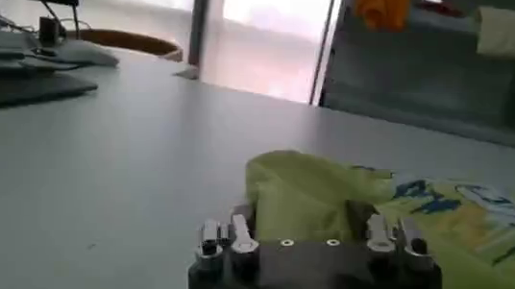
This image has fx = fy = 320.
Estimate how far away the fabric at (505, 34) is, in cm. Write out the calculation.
Physical span ≈ 15.5 cm
Endpoints: (502, 57), (510, 10)
Span in the image = √((510 − 502)² + (57 − 10)²) = 48 px
Distance from the camera = focal length × physical span / span in the image = 320 × 15.5 / 48 = 103.3 cm
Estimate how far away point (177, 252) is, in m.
0.178
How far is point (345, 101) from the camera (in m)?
1.179
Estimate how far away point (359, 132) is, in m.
0.521
